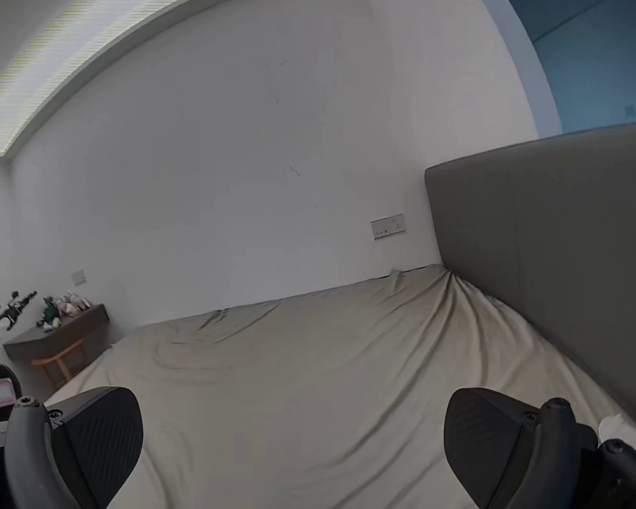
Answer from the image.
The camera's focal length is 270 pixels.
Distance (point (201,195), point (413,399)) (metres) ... 1.4
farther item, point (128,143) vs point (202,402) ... point (128,143)
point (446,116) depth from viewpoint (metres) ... 1.2
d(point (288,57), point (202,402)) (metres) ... 1.6
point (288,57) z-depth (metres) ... 1.2
